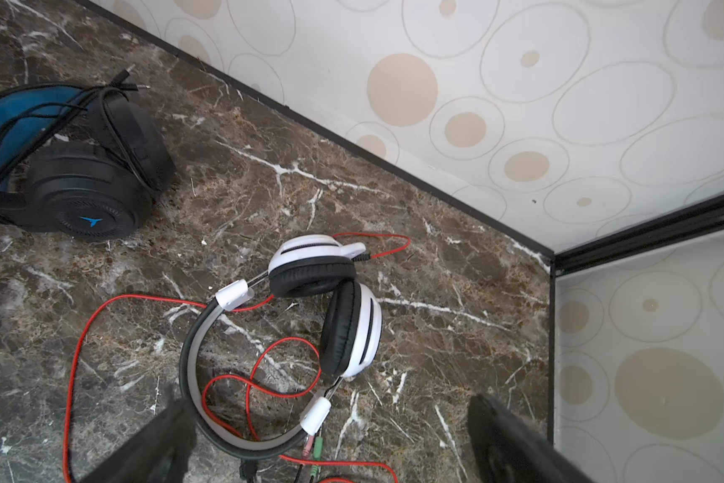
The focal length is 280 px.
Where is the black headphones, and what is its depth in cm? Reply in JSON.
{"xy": [92, 187], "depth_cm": 26.4}
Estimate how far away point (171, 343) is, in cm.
31.7
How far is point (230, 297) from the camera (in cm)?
29.8
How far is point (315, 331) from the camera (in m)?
0.36
